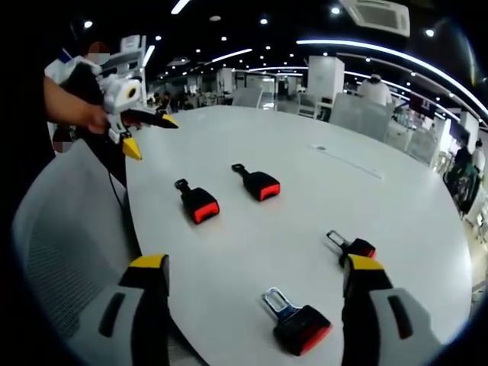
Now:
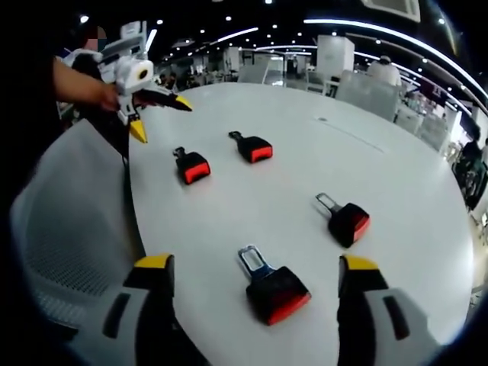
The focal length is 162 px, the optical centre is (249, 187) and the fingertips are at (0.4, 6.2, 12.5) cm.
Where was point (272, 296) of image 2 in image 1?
[300, 333]
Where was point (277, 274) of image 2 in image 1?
[302, 312]
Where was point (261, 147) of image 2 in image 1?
[269, 185]
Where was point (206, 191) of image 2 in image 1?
[217, 231]
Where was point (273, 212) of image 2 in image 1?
[287, 253]
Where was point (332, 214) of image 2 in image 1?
[342, 251]
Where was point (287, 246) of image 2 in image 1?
[304, 285]
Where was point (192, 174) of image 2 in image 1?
[201, 214]
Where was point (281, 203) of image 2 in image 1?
[294, 243]
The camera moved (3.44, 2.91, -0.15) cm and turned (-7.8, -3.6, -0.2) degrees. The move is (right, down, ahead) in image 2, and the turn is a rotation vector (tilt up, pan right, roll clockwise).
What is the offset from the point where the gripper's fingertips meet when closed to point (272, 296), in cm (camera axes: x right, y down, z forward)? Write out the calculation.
Same point in image 1: (300, 333)
Lens distortion: too large to triangulate
Depth by eye ≈ 11.5 cm
Right of the camera ≈ 2.0 cm
Down from the camera ≈ 9.5 cm
From the fingertips = (right, down, depth) - fingertips = (2.0, 9.5, 11.5) - (0.4, 6.2, 12.5) = (1.6, 3.3, -1.0) cm
Is that point where the fingertips would close? no
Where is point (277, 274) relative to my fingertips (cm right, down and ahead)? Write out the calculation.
Same point in image 1: (302, 312)
Lens distortion: too large to triangulate
Depth by eye ≈ 13.3 cm
Right of the camera ≈ 2.7 cm
Down from the camera ≈ 8.1 cm
From the fingertips = (right, down, depth) - fingertips = (2.7, 8.1, 13.3) - (0.4, 6.2, 12.5) = (2.3, 1.9, 0.8) cm
Is that point where the fingertips would close? no
